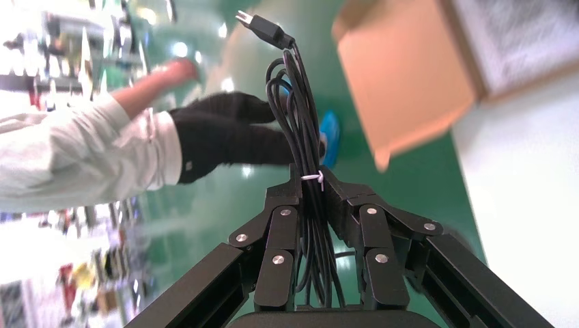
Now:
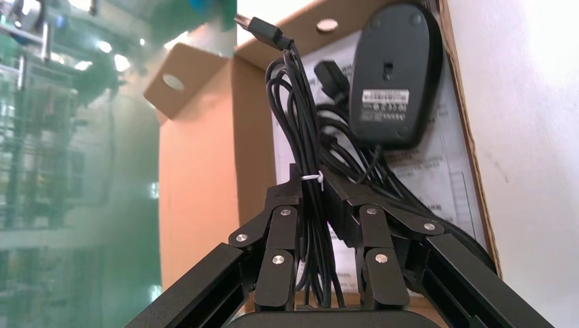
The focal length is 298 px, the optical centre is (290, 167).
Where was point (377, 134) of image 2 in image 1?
out of view
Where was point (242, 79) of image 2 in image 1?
out of view
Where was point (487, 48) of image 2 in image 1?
out of view
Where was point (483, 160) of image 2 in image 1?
out of view
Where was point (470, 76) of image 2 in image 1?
out of view
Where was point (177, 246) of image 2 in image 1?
[385, 120]
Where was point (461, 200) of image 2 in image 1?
out of view
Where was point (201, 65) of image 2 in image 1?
out of view
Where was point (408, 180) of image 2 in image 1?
out of view
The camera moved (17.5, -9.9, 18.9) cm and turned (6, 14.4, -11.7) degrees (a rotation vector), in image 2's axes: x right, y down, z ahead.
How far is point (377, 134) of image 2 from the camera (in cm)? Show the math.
In image 1: out of view, so can't triangulate
Depth by eye ≈ 20.8 cm
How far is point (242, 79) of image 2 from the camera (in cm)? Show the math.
In image 1: out of view, so can't triangulate
Depth by eye ≈ 30.9 cm
